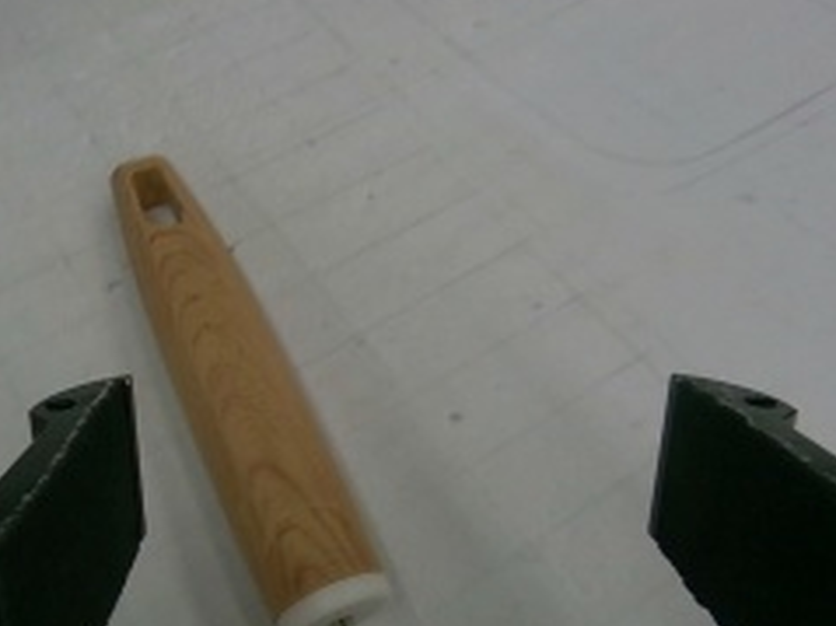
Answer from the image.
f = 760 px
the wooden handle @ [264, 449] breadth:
2.2 cm.
